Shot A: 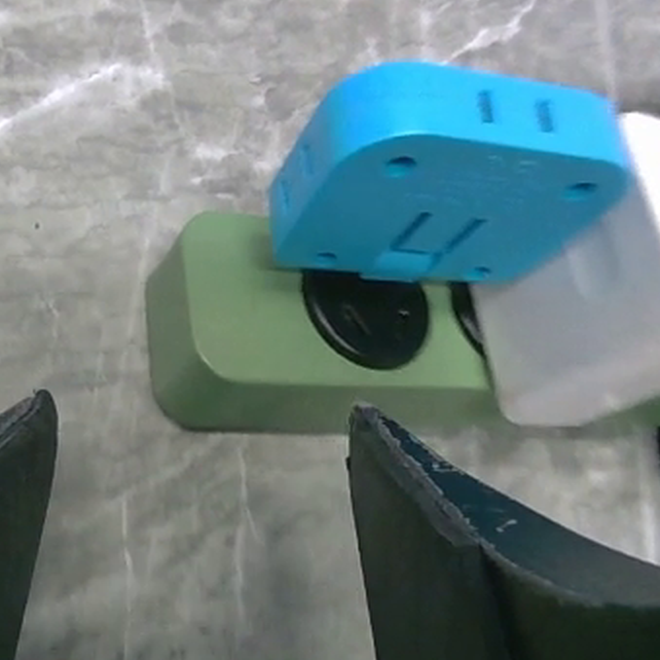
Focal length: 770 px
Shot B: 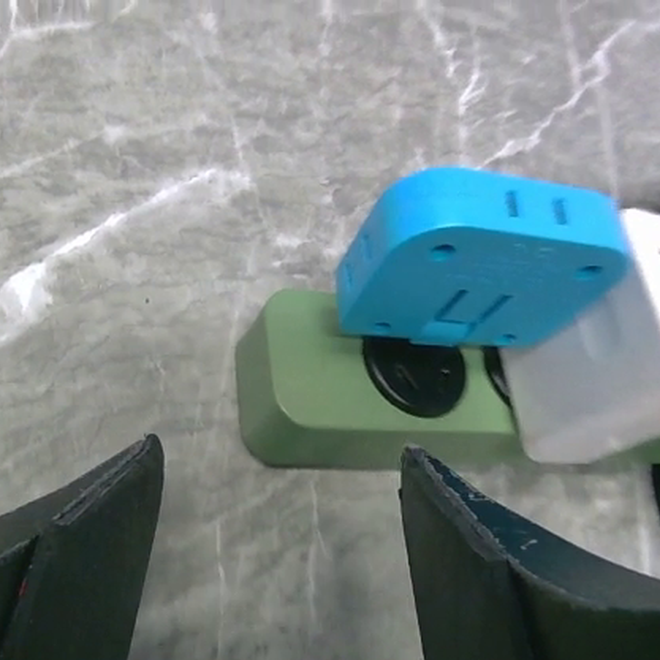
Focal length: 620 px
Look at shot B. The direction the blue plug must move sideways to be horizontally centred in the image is left.
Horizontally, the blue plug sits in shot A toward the right.
